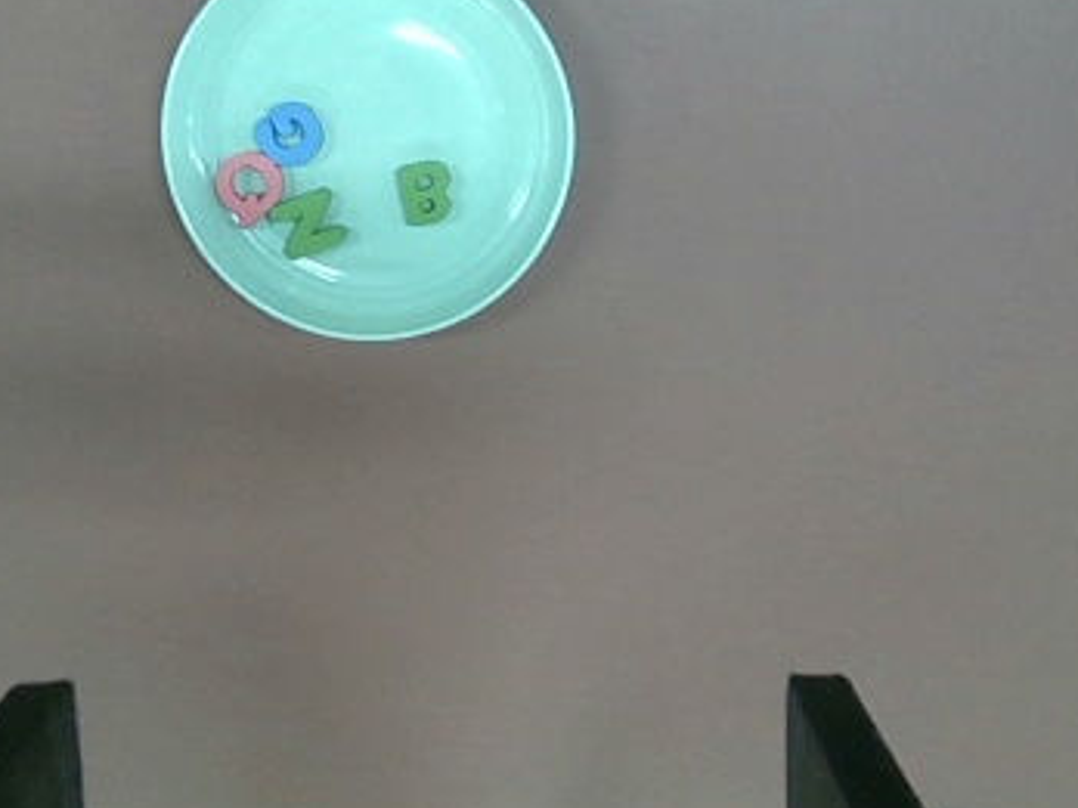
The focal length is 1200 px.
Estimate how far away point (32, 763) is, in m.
0.134
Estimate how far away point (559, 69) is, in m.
0.580
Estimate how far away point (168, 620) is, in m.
0.653
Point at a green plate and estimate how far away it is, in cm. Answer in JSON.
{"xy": [444, 29], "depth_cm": 58.9}
